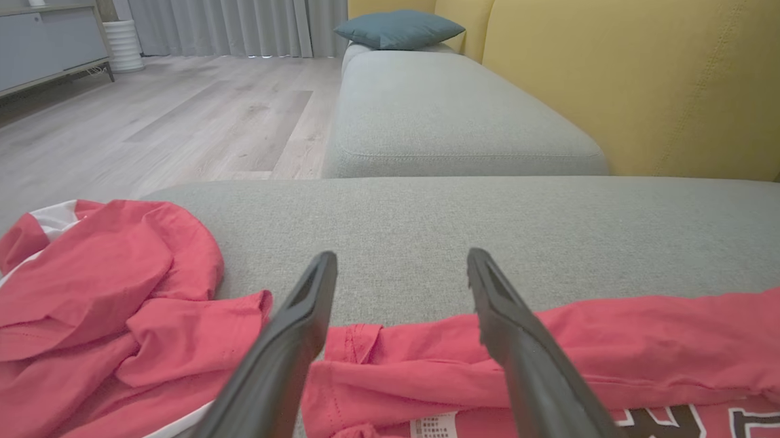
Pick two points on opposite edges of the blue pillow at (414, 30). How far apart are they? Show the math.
True size ≈ 66.0 cm
Edges: (334, 30), (465, 30)
Apparent size = 465 − 334 = 131 px
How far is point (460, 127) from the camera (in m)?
0.644
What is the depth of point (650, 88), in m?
0.593
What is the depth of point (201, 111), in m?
1.802
